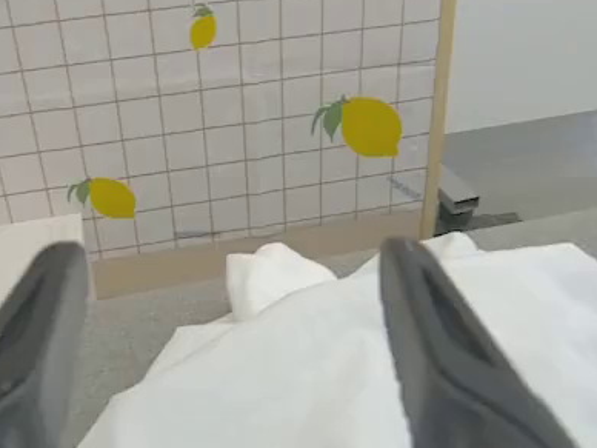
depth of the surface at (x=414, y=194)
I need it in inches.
41.2 inches

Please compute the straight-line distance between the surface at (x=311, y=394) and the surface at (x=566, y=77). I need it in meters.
1.056 meters

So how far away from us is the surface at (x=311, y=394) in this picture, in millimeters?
293 millimeters

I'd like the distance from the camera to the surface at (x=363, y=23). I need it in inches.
35.1 inches

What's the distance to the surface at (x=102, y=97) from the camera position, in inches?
33.2 inches

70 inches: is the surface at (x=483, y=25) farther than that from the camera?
no

